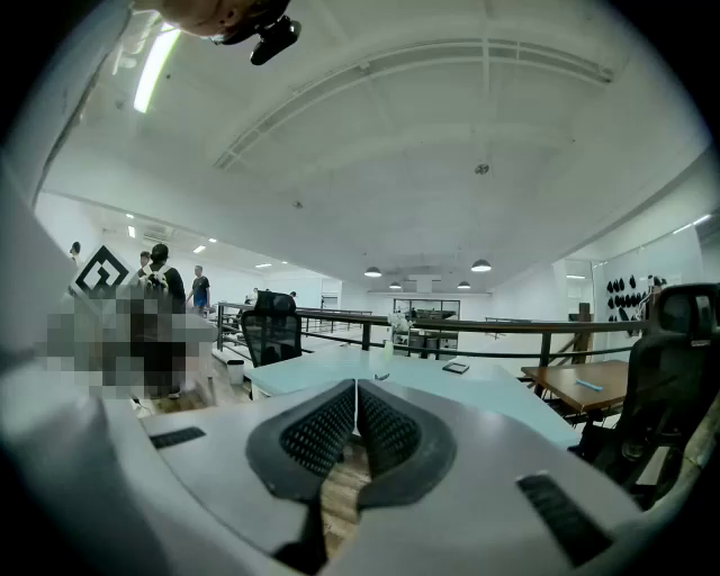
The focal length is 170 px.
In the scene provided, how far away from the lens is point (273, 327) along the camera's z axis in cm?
115.9

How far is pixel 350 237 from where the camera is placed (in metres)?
4.828

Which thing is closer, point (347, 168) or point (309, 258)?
point (347, 168)

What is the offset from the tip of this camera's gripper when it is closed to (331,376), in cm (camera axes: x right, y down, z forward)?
(-12.2, 32.3, 62.3)

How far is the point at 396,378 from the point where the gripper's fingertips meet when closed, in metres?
0.742

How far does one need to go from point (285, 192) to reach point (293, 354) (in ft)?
10.908

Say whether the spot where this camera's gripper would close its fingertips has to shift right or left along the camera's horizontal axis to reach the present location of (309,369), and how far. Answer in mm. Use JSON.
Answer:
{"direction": "left", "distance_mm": 240}

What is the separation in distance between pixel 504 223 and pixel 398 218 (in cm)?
269.7

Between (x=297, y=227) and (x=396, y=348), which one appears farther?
(x=297, y=227)

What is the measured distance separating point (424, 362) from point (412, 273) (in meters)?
6.027

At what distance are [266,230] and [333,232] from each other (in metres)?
1.759

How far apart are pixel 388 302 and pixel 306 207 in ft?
17.477

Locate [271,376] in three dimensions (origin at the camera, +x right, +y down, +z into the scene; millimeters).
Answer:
(-380, 357, 650)

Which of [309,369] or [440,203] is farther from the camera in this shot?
[440,203]

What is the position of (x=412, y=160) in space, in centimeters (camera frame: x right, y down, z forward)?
(90.3, -229.0, 240.2)

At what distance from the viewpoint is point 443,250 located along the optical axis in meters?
5.030

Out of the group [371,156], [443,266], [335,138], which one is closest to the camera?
[335,138]

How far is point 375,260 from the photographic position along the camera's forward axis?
616.0cm

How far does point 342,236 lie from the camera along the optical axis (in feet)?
15.037

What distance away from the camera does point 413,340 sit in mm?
7948

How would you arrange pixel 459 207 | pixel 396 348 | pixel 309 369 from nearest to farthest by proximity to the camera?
pixel 309 369 < pixel 396 348 < pixel 459 207

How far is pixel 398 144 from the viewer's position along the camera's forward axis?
2142 millimetres

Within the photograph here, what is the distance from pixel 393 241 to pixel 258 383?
501.7 centimetres

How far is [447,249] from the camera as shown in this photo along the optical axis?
16.182ft

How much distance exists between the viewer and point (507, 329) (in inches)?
36.91

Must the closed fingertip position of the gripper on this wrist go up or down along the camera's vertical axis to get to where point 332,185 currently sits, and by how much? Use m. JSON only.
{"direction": "up", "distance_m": 2.230}

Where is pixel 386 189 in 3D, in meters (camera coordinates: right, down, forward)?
(0.548, -2.127, 3.119)
